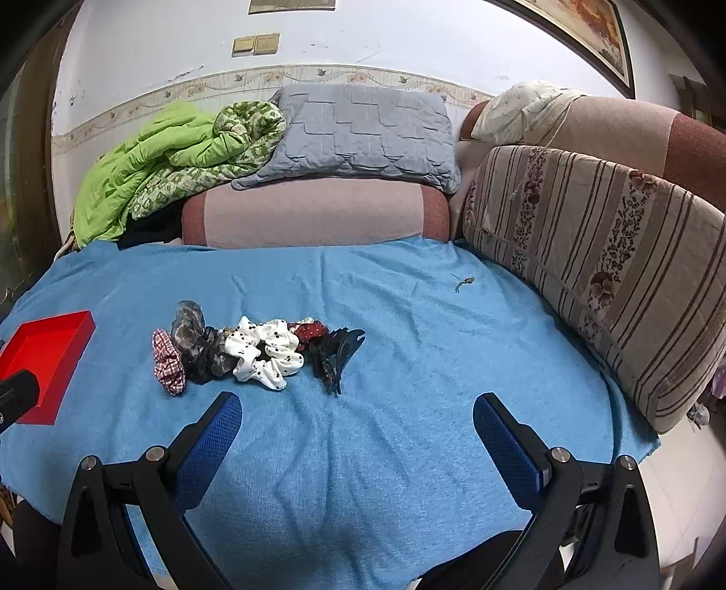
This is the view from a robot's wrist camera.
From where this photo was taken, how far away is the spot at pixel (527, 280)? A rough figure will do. approximately 54 centimetres
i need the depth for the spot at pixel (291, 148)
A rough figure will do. approximately 64 centimetres
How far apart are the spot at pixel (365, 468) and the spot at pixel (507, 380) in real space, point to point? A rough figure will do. approximately 22 centimetres
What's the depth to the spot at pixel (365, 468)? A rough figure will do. approximately 23 centimetres
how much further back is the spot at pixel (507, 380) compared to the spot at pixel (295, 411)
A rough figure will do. approximately 5 centimetres
